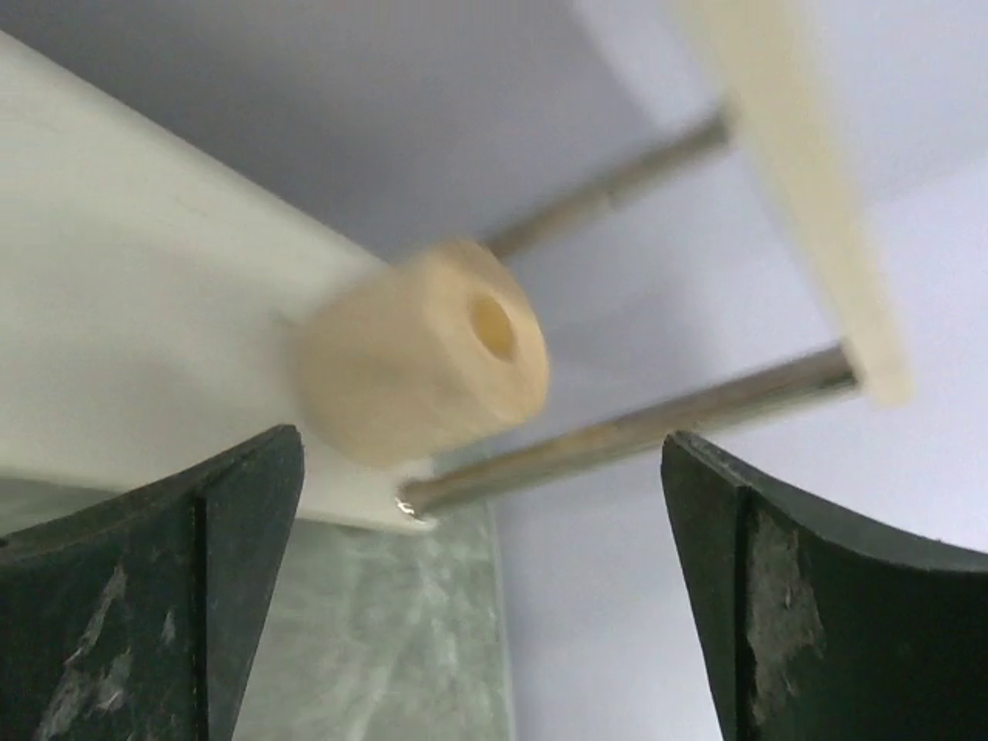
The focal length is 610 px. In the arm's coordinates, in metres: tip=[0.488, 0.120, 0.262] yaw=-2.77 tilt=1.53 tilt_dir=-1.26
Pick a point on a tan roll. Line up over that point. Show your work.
Tan roll: at (420, 371)
Where the gripper would land: (133, 573)
Offset right in the image ≈ 0.076 m
Offset up in the image ≈ 0.109 m
Image right, in the arm's axes = (cos(yaw), sin(yaw)) = (cos(-2.77), sin(-2.77)) = (-0.932, -0.363)
Image up, in the arm's axes = (-sin(yaw), cos(yaw)) = (0.363, -0.932)
Move = offset right × image right + offset up × image up = 0.076 × (-0.932, -0.363) + 0.109 × (0.363, -0.932) = (-0.031, -0.129) m
Target = tip + move = (0.488, 0.120) + (-0.031, -0.129) = (0.457, -0.009) m
Distance to move = √((-0.031)² + (-0.129)²) = 0.133 m
Lined up already (within 0.02 m)? 0.133 ≥ 0.02, so no
